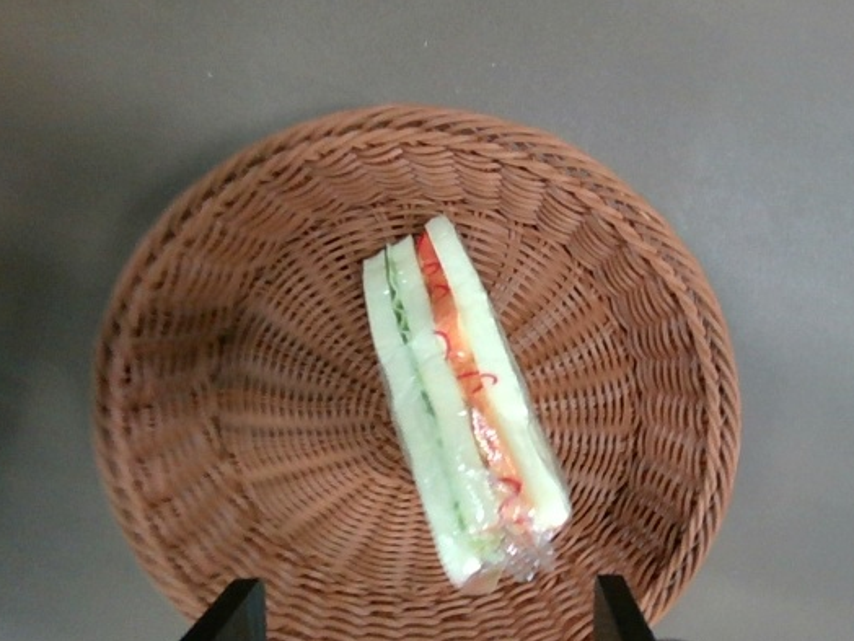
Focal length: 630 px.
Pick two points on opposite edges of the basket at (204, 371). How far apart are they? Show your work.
Real size ~ 29.0 cm
Edges: (96, 410), (740, 410)
Size in the image = 740 - 96 = 644 px
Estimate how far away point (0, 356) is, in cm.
32.6
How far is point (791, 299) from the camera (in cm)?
33.5
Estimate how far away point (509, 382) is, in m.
0.244
